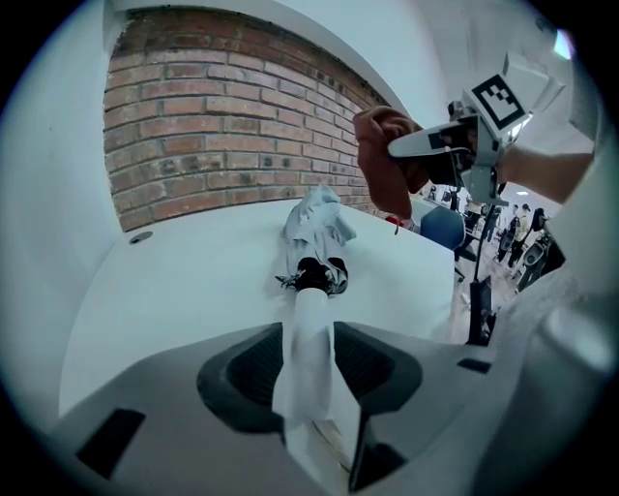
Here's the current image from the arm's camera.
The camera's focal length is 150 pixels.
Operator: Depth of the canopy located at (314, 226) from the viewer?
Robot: 8.3 inches
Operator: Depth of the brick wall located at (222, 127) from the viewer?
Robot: 13.0 inches
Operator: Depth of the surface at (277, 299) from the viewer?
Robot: 6.8 inches
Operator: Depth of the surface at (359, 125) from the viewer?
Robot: 7.1 inches
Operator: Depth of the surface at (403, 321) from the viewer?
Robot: 6.2 inches
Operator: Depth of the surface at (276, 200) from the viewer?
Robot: 23.0 inches
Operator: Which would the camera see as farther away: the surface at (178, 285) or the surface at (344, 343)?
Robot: the surface at (178, 285)
